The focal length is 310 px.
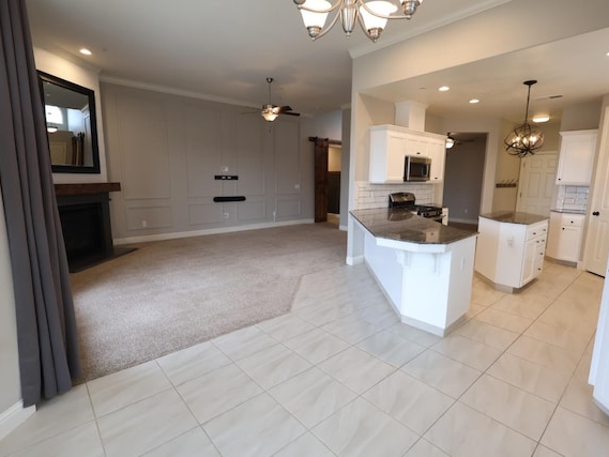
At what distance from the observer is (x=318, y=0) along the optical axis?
1.98 meters

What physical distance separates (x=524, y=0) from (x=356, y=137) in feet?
7.51

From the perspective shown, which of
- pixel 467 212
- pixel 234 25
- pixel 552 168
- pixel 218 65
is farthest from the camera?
pixel 467 212

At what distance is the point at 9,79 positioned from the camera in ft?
5.48

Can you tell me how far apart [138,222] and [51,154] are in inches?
85.5

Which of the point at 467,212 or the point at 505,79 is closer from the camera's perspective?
the point at 505,79

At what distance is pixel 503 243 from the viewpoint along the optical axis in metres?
3.75

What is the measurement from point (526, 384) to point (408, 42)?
12.1 ft

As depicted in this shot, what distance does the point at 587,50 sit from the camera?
2.83 metres

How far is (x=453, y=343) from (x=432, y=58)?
9.86ft

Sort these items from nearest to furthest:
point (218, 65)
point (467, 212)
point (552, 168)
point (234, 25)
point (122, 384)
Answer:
1. point (122, 384)
2. point (234, 25)
3. point (218, 65)
4. point (552, 168)
5. point (467, 212)

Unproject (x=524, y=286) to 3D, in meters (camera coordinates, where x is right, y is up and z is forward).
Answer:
(2.87, -0.75, 3.93)

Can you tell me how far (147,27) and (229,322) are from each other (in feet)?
11.7

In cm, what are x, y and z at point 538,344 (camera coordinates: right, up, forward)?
(201, -99, 258)

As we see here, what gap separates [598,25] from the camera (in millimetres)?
2388

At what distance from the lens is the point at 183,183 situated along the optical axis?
6821mm

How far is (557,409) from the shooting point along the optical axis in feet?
6.04

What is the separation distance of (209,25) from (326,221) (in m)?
6.48

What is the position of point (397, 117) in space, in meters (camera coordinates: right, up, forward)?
(1.55, 1.84, 5.08)

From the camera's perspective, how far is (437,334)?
2.73 meters

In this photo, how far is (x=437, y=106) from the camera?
5399mm

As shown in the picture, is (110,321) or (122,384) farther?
(110,321)

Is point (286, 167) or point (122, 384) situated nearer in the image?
point (122, 384)
